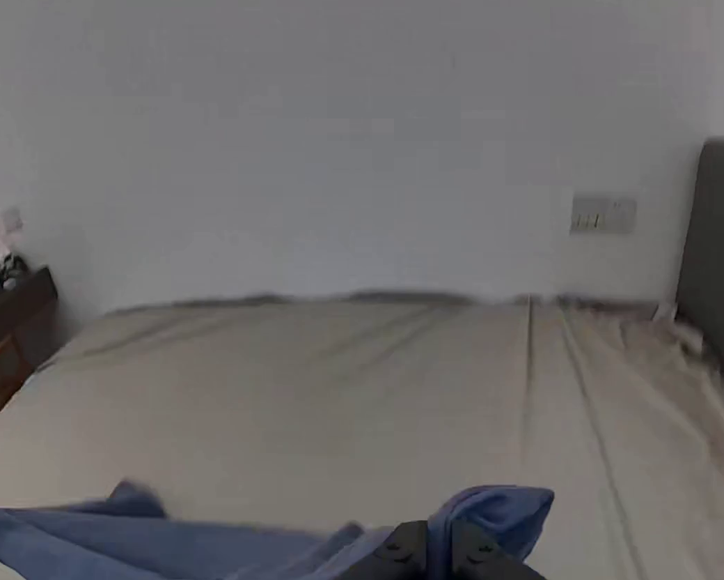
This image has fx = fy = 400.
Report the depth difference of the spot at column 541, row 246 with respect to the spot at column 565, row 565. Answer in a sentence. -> The depth of the spot at column 541, row 246 minus the depth of the spot at column 565, row 565 comes out to 607 millimetres.
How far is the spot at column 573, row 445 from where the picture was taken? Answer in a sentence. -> The estimated depth of the spot at column 573, row 445 from the camera is 520 millimetres.
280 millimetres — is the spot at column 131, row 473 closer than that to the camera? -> No
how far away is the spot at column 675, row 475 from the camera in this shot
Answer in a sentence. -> The camera is separated from the spot at column 675, row 475 by 416 millimetres.
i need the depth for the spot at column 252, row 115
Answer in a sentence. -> The camera is separated from the spot at column 252, row 115 by 974 millimetres.
